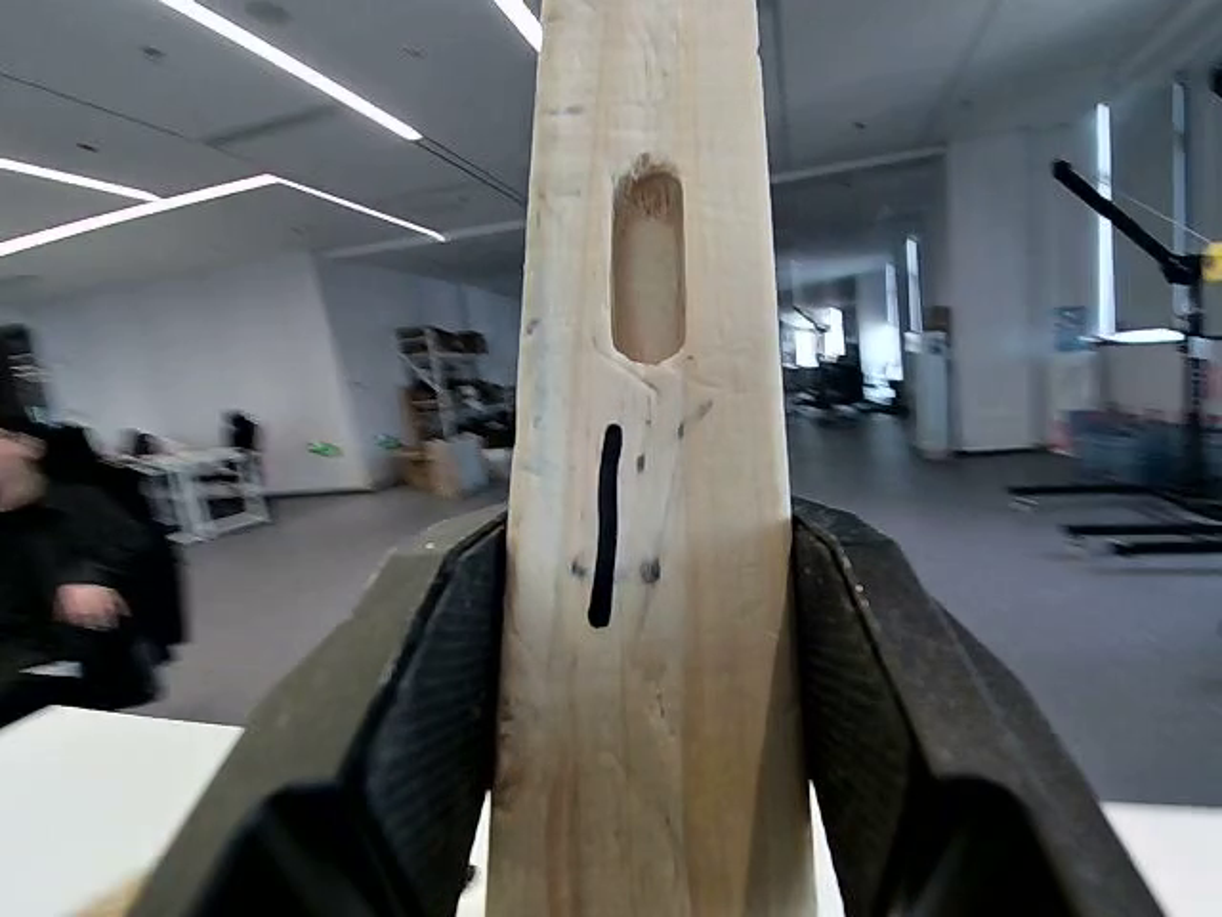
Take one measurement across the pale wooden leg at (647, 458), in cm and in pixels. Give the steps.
Real size ~ 3.9 cm
Opposite edges: (514, 458), (787, 458)
Size in the image = 787 - 514 = 273 px
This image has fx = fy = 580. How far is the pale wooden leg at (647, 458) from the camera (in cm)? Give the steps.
Depth = focal length * real size / size in the image = 580 * 3.9 / 273 = 8.3 cm
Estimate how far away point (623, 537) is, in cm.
7.9
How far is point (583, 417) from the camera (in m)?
0.083
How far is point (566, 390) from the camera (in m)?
0.084
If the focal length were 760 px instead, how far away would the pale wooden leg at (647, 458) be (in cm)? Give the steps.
Depth = focal length * real size / size in the image = 760 * 3.9 / 273 = 10.9 cm
